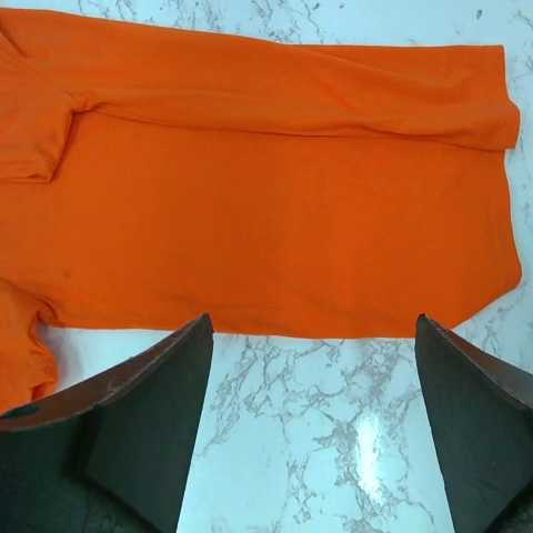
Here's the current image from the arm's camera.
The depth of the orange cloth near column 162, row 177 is 38.1 cm.
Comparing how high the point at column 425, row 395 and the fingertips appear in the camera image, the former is lower.
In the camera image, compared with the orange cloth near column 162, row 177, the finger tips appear lower.
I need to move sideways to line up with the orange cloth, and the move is 13.3 cm left.
